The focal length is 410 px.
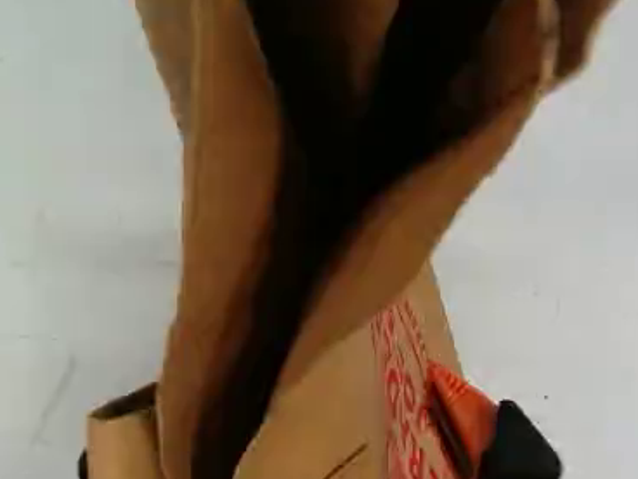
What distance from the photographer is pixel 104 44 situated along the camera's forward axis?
35.8cm

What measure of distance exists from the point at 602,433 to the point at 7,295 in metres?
0.577

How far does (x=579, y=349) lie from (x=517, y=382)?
0.233 ft

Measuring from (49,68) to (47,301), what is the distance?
0.188 metres

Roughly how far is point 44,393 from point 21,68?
0.269 meters

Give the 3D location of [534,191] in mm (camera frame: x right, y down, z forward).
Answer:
(200, -42, 394)

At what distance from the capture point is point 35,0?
354mm

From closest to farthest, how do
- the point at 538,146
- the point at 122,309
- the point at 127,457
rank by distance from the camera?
the point at 127,457, the point at 122,309, the point at 538,146

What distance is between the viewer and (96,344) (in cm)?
35.1

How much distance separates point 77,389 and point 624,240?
1.735 feet

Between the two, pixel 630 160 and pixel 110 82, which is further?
pixel 630 160

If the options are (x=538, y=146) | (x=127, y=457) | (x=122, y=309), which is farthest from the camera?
(x=538, y=146)

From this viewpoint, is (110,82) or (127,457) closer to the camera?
(127,457)

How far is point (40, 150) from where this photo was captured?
35.1 cm

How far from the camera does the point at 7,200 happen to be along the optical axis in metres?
0.347

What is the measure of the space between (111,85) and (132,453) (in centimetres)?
32.6

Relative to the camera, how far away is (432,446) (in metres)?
0.230

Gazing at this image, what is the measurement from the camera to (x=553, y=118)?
39.7 cm

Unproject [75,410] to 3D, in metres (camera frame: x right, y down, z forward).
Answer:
(-0.216, 0.151, 0.347)

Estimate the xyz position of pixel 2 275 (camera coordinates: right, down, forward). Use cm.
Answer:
(-26.5, 3.0, 34.5)

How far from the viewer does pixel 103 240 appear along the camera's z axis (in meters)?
0.354

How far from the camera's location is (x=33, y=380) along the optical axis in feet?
1.130

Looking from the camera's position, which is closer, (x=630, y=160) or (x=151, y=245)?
(x=151, y=245)
